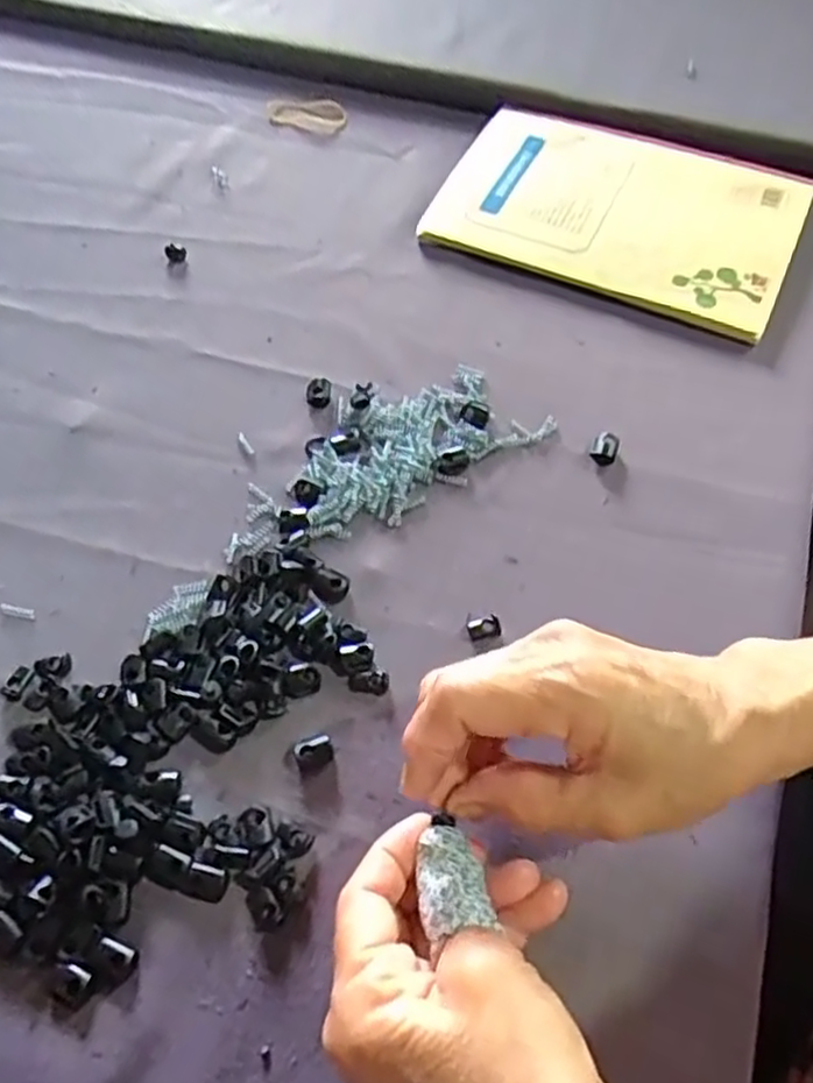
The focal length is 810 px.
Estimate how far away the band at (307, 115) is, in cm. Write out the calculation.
Edges: (268, 117), (347, 117)
Real size ≈ 5.5 cm
Size in pixels = 347 - 268 = 79 px
Depth = focal length × real size / size in pixels = 810 × 5.5 / 79 = 56.4 cm
